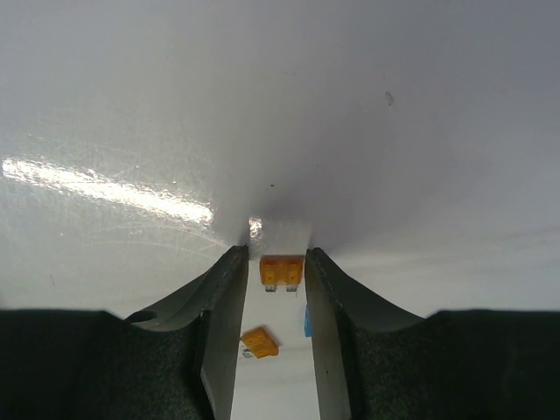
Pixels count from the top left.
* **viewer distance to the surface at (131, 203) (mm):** 138
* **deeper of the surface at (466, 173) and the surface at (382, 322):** surface at (466, 173)
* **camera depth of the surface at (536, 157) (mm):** 129
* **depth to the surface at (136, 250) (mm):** 151
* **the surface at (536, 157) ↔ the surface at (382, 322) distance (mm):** 107
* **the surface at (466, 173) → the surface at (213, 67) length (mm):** 102
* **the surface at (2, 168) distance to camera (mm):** 130
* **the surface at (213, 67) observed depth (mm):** 112
